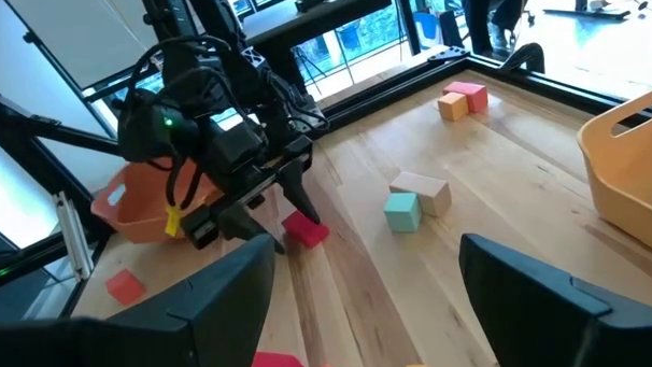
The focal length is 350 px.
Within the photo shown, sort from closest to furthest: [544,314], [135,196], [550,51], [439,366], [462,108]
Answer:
[544,314], [439,366], [462,108], [135,196], [550,51]

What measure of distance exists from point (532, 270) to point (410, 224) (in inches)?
11.48

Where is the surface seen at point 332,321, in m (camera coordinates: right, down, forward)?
(0.007, 0.127, 0.319)

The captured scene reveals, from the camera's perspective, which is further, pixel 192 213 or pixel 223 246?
pixel 223 246

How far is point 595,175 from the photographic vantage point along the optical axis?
0.27 meters

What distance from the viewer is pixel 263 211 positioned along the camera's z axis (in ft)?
1.68

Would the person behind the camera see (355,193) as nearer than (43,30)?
Yes

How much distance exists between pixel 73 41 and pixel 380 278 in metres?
3.02

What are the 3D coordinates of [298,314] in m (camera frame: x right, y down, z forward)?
(-0.026, 0.128, 0.339)

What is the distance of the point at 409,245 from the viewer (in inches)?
14.04

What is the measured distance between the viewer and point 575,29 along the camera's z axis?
8.206ft

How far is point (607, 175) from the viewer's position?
0.30 meters

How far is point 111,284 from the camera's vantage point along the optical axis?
446 mm

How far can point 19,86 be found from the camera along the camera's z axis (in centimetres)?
248.4

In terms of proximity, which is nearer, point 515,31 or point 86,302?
point 86,302

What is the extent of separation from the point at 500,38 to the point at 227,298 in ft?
10.30

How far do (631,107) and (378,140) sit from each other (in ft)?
1.04

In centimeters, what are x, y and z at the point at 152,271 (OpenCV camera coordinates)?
(-24.2, 12.3, 49.3)

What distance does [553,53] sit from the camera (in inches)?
92.13

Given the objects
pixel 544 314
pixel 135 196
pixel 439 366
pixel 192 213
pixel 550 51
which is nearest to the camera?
pixel 544 314

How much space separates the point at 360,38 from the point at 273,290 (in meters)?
3.31

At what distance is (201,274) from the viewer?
0.256 feet

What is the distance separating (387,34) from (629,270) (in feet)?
11.23
